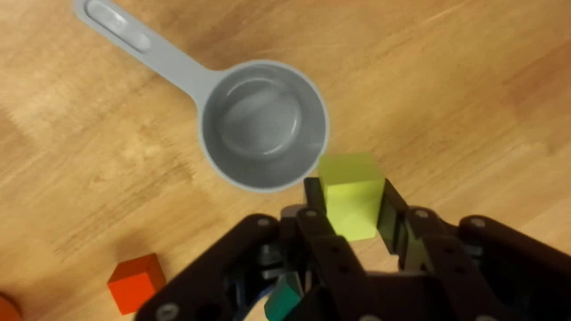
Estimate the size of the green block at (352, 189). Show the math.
Physical span ≈ 4.2 cm
Opposite edges: (348, 154), (359, 239)
Span in pixels = √((359 - 348)² + (239 - 154)²) = 86 px
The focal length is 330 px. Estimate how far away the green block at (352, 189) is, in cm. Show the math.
Depth = focal length × physical span / span in pixels = 330 × 4.2 / 86 = 16.1 cm
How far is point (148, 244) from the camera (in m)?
0.283
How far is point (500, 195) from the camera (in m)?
0.329
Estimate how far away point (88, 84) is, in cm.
24.3
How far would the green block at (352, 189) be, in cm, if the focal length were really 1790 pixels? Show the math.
Depth = focal length × physical span / span in pixels = 1790 × 4.2 / 86 = 87.4 cm
